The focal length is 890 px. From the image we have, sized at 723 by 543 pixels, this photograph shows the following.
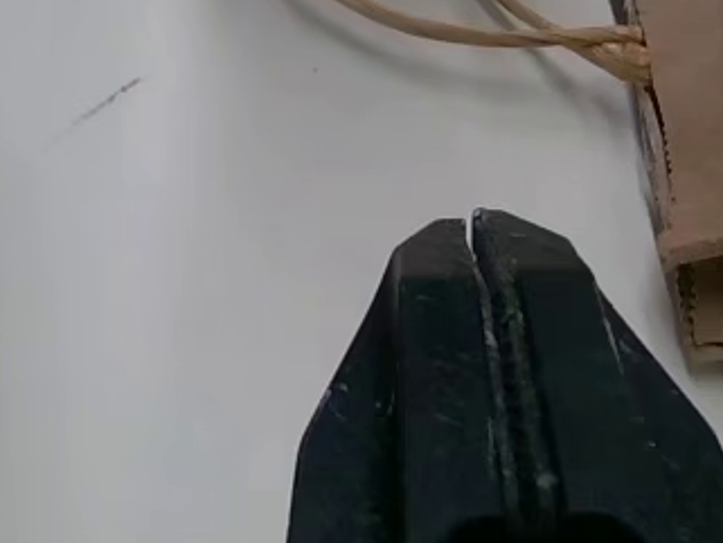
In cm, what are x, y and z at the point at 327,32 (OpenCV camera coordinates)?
(-0.9, -5.9, 21.4)

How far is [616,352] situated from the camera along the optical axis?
2.70 inches

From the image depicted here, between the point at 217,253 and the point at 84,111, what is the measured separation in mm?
51

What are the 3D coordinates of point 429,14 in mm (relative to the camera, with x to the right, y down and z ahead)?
(17, -65, 219)

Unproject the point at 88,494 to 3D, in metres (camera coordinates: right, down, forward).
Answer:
(-0.046, 0.037, 0.156)

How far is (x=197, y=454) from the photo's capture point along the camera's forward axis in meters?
0.160

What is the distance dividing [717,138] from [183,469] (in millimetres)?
116

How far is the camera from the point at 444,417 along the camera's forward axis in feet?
0.214

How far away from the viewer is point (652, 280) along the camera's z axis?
0.181m

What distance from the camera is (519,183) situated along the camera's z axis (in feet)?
0.634

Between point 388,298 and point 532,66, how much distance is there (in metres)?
0.148

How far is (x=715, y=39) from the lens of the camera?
0.181 m

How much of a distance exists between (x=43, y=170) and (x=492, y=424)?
0.503ft

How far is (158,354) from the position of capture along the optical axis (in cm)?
17.0

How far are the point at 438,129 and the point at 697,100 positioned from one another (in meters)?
0.056

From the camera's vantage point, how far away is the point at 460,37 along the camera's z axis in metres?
0.206

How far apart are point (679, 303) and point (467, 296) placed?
0.111 metres

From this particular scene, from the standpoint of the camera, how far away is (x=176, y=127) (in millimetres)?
199
